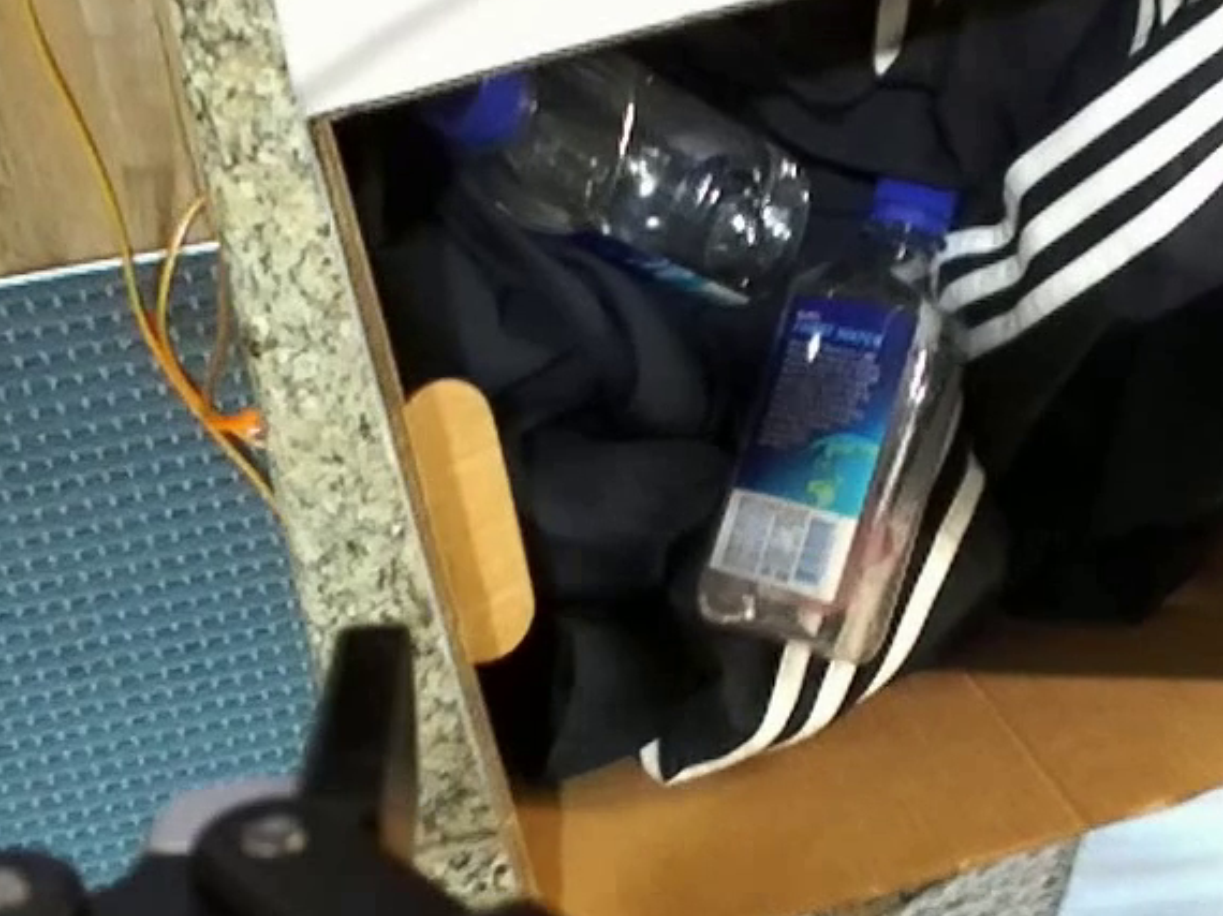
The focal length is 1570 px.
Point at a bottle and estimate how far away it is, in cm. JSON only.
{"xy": [857, 395], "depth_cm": 54.0}
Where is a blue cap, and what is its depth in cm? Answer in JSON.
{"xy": [915, 207], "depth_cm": 54.5}
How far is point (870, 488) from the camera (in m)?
0.540
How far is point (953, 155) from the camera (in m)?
0.533
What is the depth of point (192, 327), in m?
1.421
